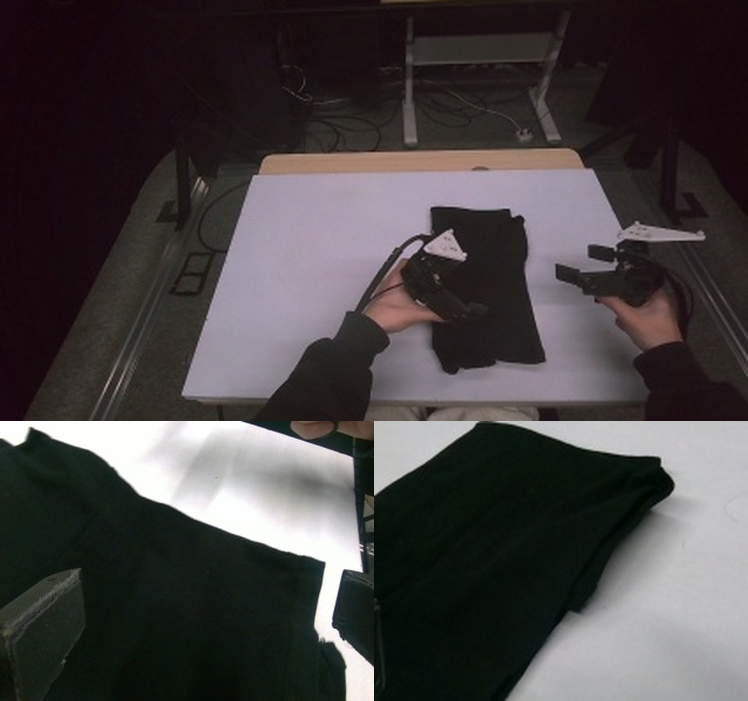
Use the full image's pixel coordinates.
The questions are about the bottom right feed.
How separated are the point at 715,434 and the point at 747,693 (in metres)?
0.196

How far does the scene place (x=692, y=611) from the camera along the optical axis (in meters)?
0.195

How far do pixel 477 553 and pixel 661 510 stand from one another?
119mm

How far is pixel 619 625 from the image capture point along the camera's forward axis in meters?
0.197

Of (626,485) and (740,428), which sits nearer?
(626,485)

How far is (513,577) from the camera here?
0.228 metres

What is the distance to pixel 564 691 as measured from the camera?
0.178 meters

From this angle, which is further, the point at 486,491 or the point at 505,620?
the point at 486,491

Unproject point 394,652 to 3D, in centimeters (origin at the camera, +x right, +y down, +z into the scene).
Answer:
(-9.2, 5.0, 20.2)

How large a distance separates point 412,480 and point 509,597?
0.542 ft

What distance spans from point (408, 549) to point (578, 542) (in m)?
0.120

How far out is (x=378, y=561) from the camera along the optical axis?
257mm

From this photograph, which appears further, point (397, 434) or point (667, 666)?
point (397, 434)

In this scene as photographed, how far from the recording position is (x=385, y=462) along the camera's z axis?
355mm

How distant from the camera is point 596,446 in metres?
0.308

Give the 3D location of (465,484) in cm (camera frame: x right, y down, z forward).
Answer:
(-7.5, -6.0, 30.1)

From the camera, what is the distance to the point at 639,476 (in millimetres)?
242
